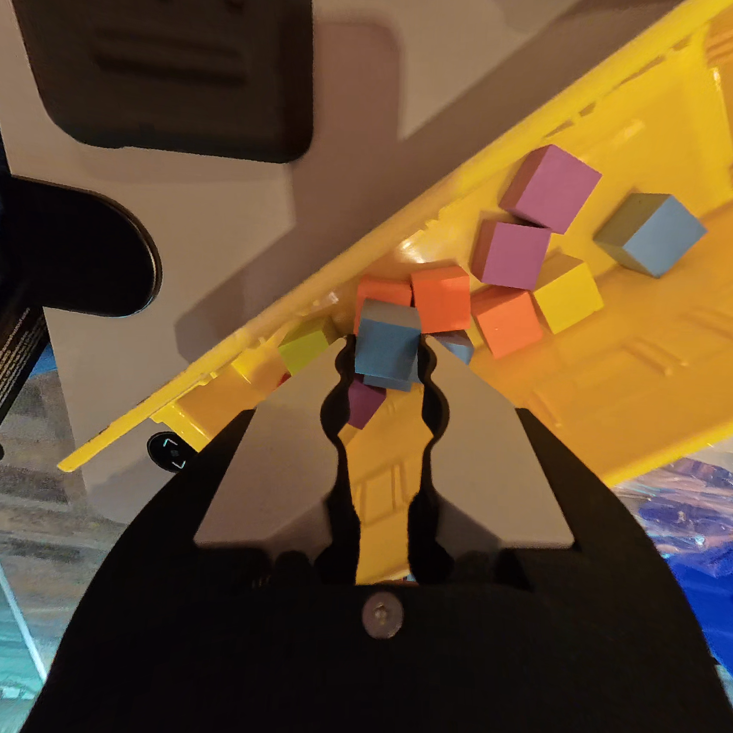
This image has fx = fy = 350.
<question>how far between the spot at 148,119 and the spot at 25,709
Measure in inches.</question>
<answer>Best guess: 164.8 in.</answer>
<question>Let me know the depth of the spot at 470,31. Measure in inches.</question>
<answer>Around 5.6 in.</answer>
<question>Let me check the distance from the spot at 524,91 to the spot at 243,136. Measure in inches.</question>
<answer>Close to 4.7 in.</answer>
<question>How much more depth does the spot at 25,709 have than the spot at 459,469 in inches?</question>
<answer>About 98.8 in further away.</answer>
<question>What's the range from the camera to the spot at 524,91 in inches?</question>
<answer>Maybe 5.8 in.</answer>
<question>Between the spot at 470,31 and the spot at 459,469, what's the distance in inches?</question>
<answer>Just about 6.8 in.</answer>
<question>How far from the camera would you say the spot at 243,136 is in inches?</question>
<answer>Roughly 5.8 in from the viewpoint.</answer>
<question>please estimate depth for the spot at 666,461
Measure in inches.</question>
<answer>That's 4.0 in.</answer>
